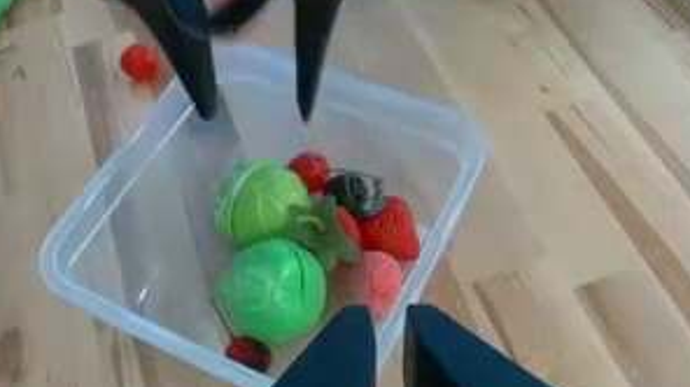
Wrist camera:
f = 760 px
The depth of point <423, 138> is 471 millimeters.
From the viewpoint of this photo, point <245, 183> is 405 millimeters away.
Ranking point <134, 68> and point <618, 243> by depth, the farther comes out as point <134, 68>.
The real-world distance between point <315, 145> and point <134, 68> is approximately 143 millimeters.
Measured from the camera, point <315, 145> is 469 millimeters away.
